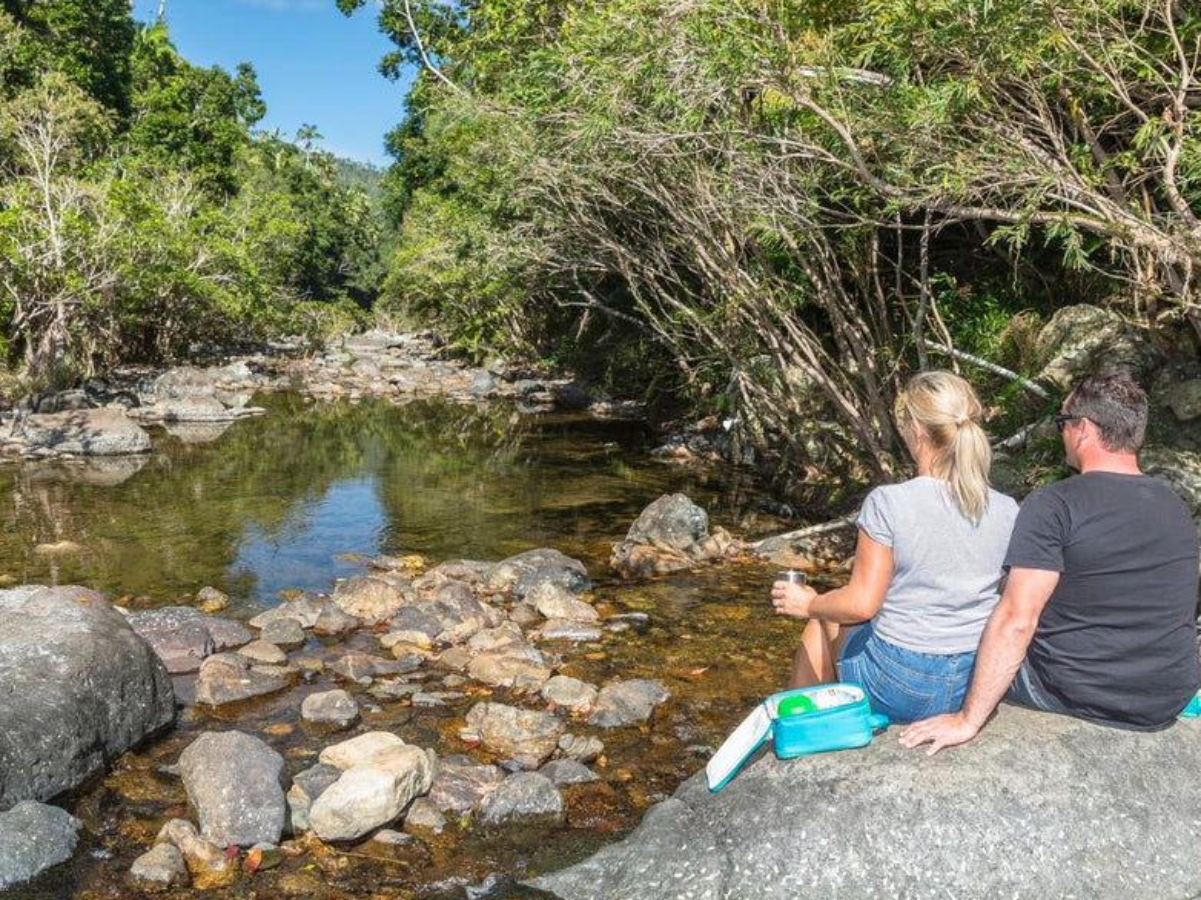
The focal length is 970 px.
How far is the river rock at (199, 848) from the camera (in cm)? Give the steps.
Endpoints: (162, 825), (226, 875)
Real size ≈ 40.4 cm
Size in the image = √((226 − 162)² + (875 − 825)²) = 81 px
Depth = focal length × real size ÷ size in the image = 970 × 40.4 ÷ 81 = 483.8 cm
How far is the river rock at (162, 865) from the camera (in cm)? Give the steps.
Endpoints: (129, 870), (188, 870)
Real size ≈ 28.6 cm
Size in the image = 188 − 129 = 59 px
Depth = focal length × real size ÷ size in the image = 970 × 28.6 ÷ 59 = 470.2 cm
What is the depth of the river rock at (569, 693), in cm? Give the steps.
Endpoints: (543, 685), (594, 703)
Real size ≈ 38.1 cm
Size in the image = √((594 − 543)² + (703 − 685)²) = 54 px
Depth = focal length × real size ÷ size in the image = 970 × 38.1 ÷ 54 = 684.4 cm
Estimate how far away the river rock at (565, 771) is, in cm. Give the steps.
Endpoints: (539, 769), (598, 778)
Real size ≈ 35.4 cm
Size in the image = √((598 − 539)² + (778 − 769)²) = 60 px
Depth = focal length × real size ÷ size in the image = 970 × 35.4 ÷ 60 = 572.3 cm
